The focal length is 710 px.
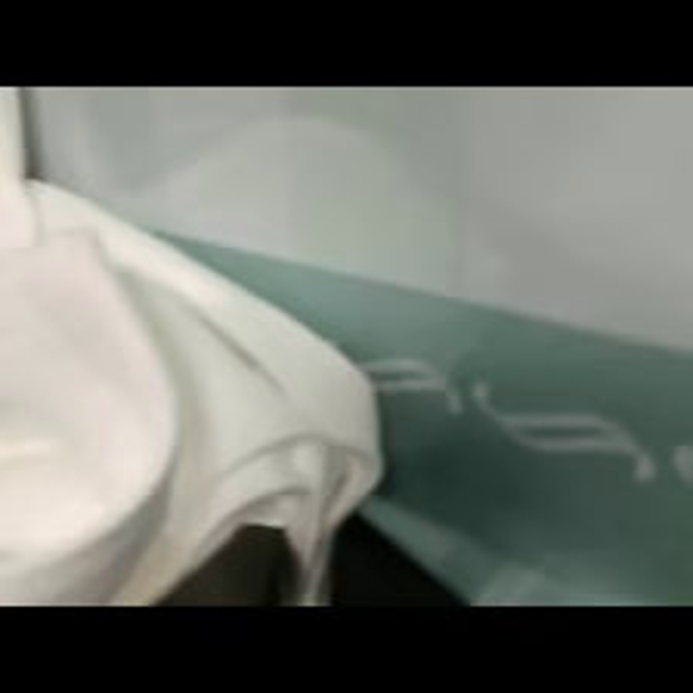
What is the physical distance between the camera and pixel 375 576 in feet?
0.47

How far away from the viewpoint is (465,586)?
0.17 metres
